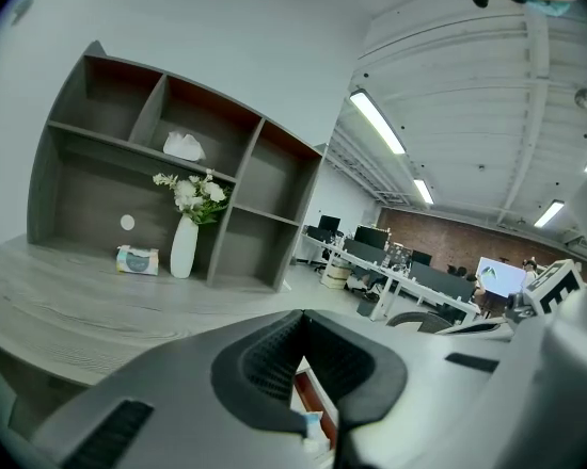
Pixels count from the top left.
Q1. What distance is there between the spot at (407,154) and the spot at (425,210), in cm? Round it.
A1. Just about 265 cm.

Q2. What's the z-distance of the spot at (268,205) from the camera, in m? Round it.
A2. That's 0.62 m.

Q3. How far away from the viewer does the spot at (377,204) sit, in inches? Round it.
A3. About 204 in.

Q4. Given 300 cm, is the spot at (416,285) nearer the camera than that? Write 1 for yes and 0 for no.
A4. 1

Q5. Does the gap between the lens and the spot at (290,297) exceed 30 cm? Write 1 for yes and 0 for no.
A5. 1

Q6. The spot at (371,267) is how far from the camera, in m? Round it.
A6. Maybe 2.22 m.

